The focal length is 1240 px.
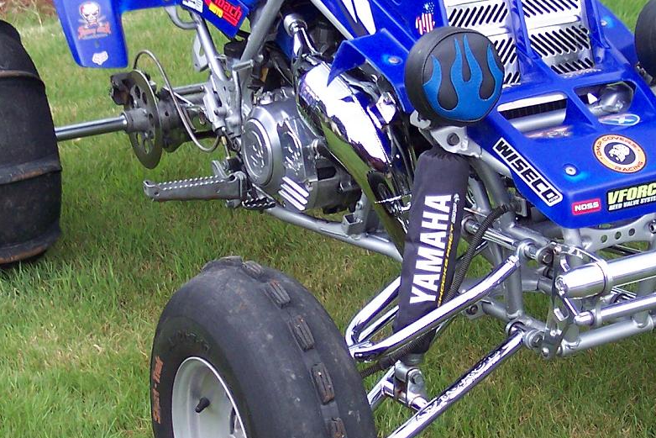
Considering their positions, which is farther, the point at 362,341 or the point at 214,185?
the point at 214,185

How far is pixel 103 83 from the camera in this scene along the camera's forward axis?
6.16 m

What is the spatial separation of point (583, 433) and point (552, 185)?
3.16 ft

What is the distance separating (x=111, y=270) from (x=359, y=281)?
87 centimetres

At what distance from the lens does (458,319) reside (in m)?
4.13

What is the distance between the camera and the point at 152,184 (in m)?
4.41

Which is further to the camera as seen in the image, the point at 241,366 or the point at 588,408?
the point at 588,408

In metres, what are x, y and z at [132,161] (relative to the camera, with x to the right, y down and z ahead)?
(-0.83, -0.24, 5.32)

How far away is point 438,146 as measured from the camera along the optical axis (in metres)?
3.06

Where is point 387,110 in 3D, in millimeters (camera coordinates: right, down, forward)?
(154, -279, 3196)

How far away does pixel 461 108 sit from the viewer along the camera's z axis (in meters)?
2.78

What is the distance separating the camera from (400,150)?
3.32 m

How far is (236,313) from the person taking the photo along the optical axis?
2.72 metres

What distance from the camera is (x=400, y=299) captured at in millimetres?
2985

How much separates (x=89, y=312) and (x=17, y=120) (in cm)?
67

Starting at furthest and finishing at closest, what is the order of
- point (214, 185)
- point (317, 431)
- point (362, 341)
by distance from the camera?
point (214, 185)
point (362, 341)
point (317, 431)

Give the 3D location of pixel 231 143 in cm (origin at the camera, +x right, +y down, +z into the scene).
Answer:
(-32, -25, 414)

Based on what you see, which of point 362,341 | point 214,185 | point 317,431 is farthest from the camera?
point 214,185

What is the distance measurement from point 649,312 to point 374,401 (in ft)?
2.33

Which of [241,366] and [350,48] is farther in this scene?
[350,48]

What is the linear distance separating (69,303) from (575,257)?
6.49 ft

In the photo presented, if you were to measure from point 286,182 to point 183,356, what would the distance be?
3.06 feet

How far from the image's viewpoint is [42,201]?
4.16 m
